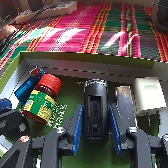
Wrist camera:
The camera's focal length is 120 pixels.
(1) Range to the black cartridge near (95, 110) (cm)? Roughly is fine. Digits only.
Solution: 11
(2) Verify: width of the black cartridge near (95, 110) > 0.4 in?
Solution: yes
